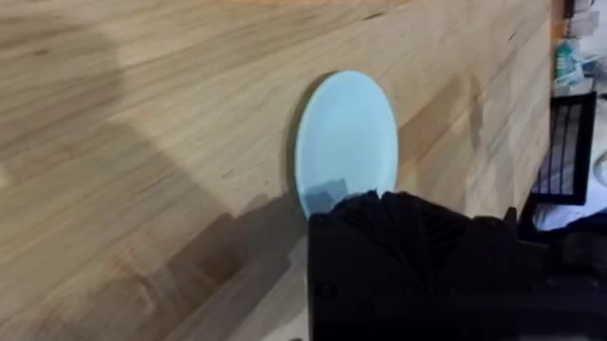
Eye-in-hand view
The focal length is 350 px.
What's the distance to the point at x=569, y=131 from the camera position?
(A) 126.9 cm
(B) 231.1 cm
A
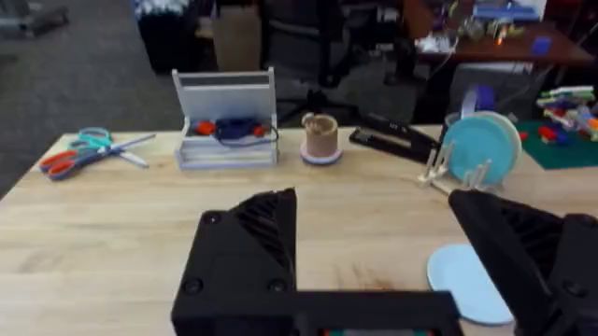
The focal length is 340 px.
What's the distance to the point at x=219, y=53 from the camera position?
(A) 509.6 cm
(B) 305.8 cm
B
